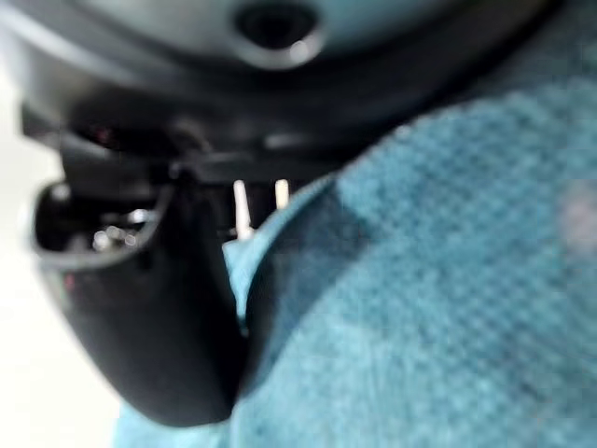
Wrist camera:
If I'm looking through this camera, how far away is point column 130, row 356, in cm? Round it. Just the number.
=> 6
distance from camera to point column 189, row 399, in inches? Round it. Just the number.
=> 3
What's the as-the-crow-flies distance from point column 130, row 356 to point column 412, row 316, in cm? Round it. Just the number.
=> 6
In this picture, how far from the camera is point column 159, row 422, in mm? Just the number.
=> 76
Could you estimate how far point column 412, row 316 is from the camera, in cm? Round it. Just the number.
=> 6
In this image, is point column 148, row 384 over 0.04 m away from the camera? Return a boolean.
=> True
